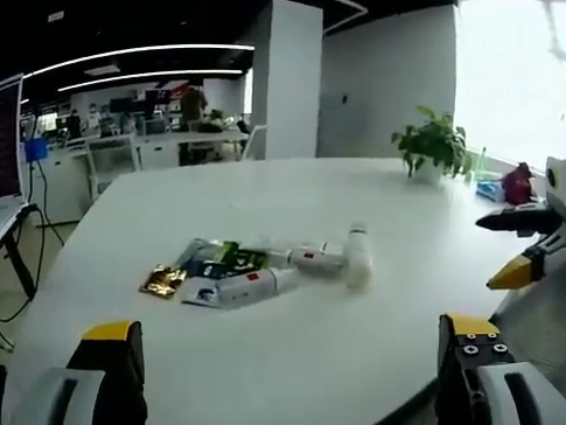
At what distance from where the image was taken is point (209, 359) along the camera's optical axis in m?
0.237

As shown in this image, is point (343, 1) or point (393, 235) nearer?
point (393, 235)

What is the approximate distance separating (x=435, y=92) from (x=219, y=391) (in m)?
2.924

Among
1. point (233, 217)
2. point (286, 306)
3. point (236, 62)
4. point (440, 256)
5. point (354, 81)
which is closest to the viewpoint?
point (286, 306)

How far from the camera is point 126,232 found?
1.616ft

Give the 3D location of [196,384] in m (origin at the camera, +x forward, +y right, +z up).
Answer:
(0.201, -0.092, -0.180)

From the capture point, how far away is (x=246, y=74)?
202.52 inches

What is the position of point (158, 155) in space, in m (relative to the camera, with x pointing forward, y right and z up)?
(2.143, -1.217, 0.541)

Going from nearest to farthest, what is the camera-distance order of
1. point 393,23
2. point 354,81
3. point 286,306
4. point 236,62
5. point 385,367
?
1. point 385,367
2. point 286,306
3. point 393,23
4. point 354,81
5. point 236,62

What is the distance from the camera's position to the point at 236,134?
2751mm

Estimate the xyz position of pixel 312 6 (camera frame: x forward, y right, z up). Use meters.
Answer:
(2.396, 0.359, 2.700)

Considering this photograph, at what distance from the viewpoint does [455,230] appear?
554 millimetres

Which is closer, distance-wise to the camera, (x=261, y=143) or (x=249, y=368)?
(x=249, y=368)

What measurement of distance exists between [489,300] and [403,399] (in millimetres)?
262

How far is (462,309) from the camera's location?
291 millimetres

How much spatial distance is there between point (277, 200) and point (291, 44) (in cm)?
272.4

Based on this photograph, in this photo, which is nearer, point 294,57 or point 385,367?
point 385,367

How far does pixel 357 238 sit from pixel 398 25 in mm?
3256

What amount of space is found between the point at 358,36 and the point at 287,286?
3.803m

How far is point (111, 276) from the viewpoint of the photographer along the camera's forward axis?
1.137ft

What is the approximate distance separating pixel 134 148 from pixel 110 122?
12.492 ft

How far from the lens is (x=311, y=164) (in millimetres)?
1250

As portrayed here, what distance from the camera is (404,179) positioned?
1077mm
